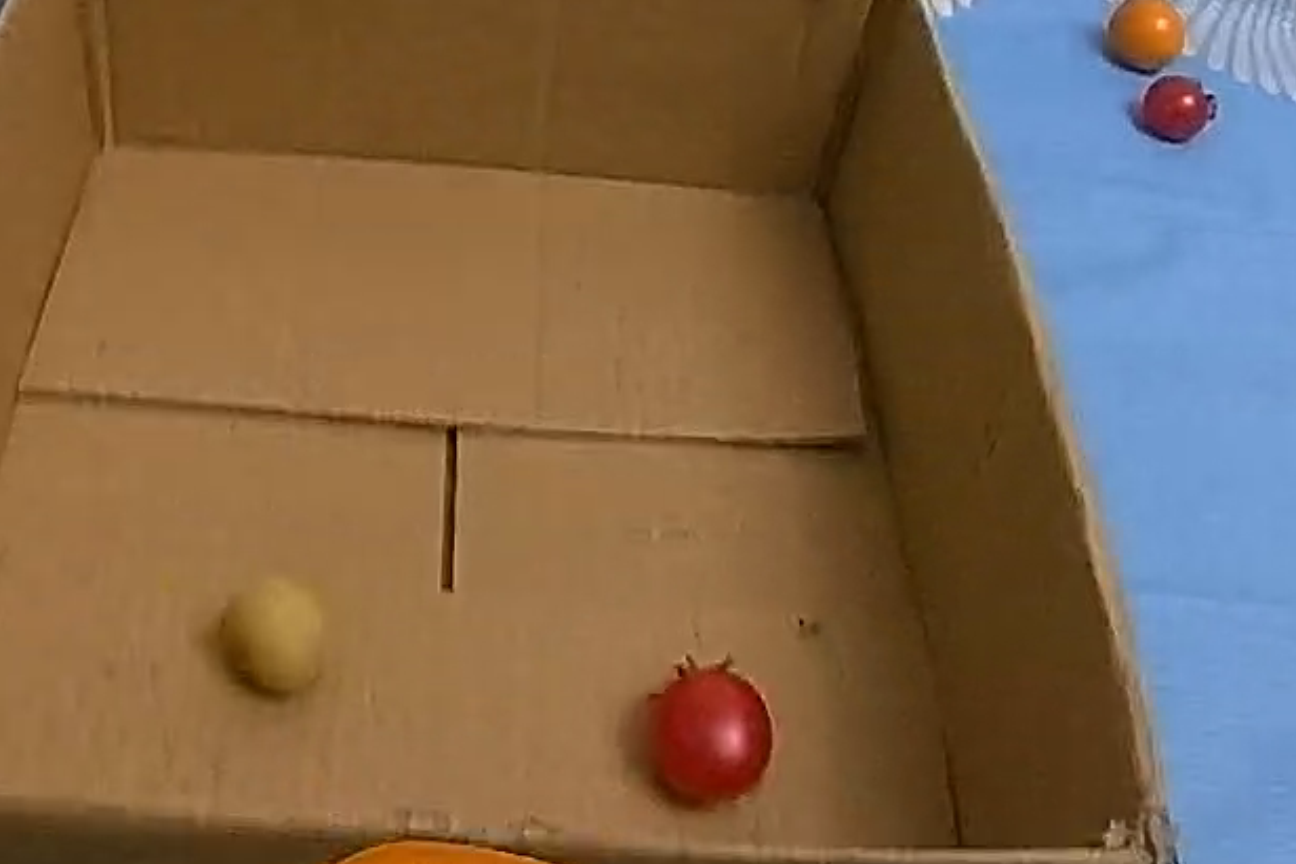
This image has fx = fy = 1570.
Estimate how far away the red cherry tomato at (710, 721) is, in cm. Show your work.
Real size: about 3.4 cm
Endpoints: (710, 667), (710, 804)
Apparent size = 804 - 667 = 137 px
Distance = focal length * real size / apparent size = 1570 * 3.4 / 137 = 39.0 cm
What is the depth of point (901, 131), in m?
0.470
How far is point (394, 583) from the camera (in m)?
0.435
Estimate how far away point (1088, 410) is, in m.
0.535
